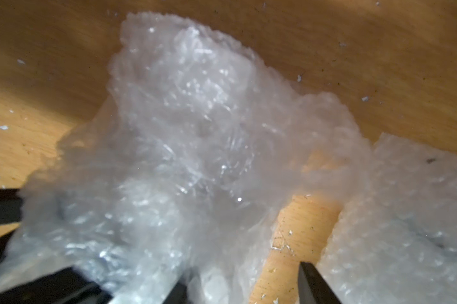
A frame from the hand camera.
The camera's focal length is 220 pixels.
- how far should the hand go to the side and up or down to be in front of the roll at (433, 246)
[millimetres] Roughly is fine.
= right 77 and up 18
